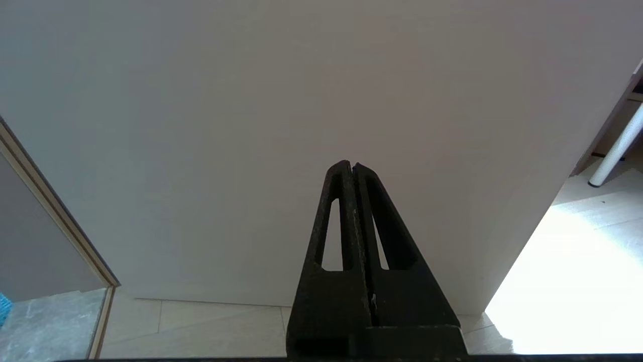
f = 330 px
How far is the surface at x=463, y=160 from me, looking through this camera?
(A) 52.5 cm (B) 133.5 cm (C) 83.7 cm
A
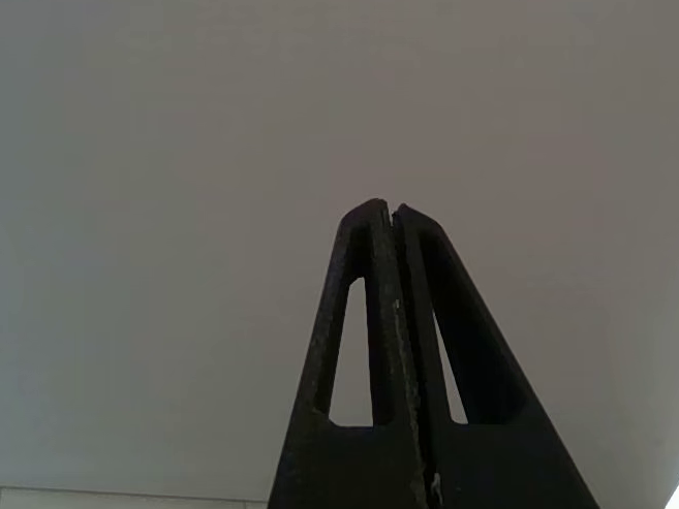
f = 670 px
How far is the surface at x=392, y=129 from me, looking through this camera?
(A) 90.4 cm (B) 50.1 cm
B
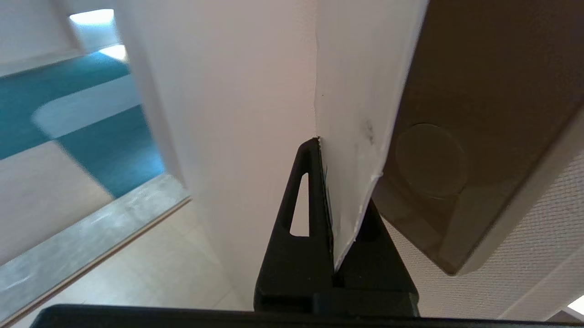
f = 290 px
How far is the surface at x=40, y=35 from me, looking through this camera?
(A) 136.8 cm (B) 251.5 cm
B
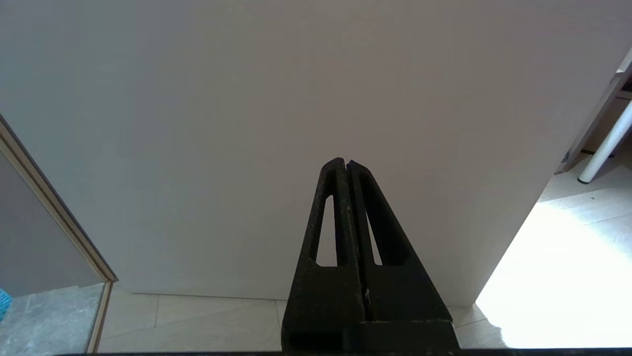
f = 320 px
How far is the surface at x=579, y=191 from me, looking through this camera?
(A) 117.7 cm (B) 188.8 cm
A
